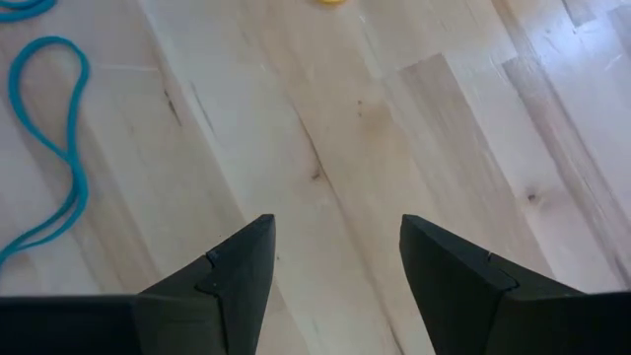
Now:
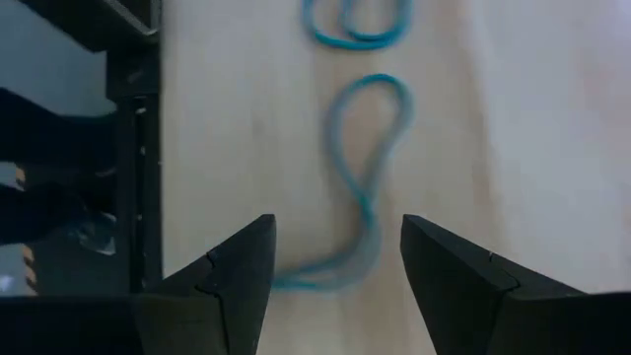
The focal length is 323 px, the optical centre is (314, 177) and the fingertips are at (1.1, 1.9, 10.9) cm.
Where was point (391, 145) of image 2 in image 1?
[80, 98]
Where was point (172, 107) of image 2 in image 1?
out of view
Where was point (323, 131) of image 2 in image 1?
[10, 103]
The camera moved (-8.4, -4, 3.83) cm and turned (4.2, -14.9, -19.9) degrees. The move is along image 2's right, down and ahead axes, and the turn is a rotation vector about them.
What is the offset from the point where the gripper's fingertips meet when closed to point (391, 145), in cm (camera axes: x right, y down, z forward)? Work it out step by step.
Match in image 1: (80, 98)
Lens distortion: small
With the camera's turn undone = (80, 98) rotated by (-4.2, 14.9, 19.9) degrees = (221, 79)
Parallax in x = 221 − 391 = -170 px
Pixels from centre = 221 − 314 = -93 px
Depth = (focal length × move right − pixels from centre × move ahead) / parallax = (323 × (-8.4) − (-93) × 3.83) / (-170) = (-2713.2 − (-356.19)) / (-170) = -2357.01 / (-170) = 13.9 cm
Right of the camera = (x − centre x) × depth / focal length = (391 − 314) × 13.9 / 323 = 3.3 cm
Down from the camera = (y − centre y) × depth / focal length = (145 − 177) × 13.9 / 323 = -1.4 cm
From the fingertips = (right, down, depth) − fingertips = (3.3, -1.4, 13.9) − (1.1, 1.9, 10.9) = (2.2, -3.3, 3.0) cm
Between the fingers? no
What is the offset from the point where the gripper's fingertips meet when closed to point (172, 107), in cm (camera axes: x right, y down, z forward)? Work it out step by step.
Match in image 1: out of view, so can't triangulate
Depth ≈ 14.4 cm
Right of the camera = (x − centre x) × depth / focal length = (172 − 314) × 14.4 / 323 = -6.3 cm
Down from the camera = (y − centre y) × depth / focal length = (107 − 177) × 14.4 / 323 = -3.1 cm
From the fingertips = (right, down, depth) − fingertips = (-6.3, -3.1, 14.4) − (1.1, 1.9, 10.9) = (-7.4, -5.0, 3.5) cm
Between the fingers? no
